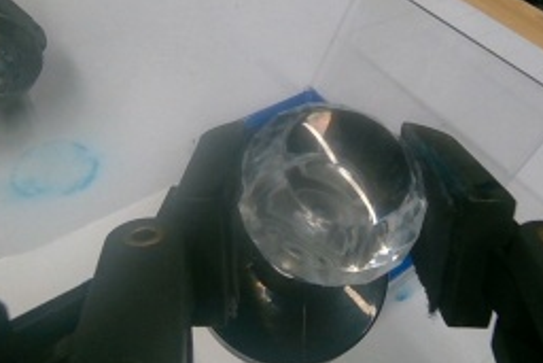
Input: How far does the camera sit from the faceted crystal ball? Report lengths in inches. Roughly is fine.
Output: 3 inches.
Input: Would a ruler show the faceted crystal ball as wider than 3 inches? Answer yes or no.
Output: No.
